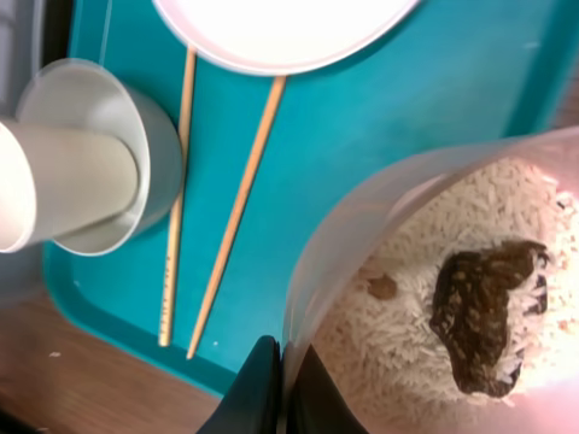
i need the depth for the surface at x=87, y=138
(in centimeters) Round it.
Maybe 24 centimeters.
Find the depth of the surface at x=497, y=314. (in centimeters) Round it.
Looks like 12 centimeters.
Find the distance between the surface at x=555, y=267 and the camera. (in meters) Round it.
About 0.12 meters.
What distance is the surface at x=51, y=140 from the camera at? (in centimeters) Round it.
Somewhere near 22 centimeters.
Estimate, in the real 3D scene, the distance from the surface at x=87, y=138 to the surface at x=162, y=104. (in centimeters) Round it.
About 6 centimeters apart.
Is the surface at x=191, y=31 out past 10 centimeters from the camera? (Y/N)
Y
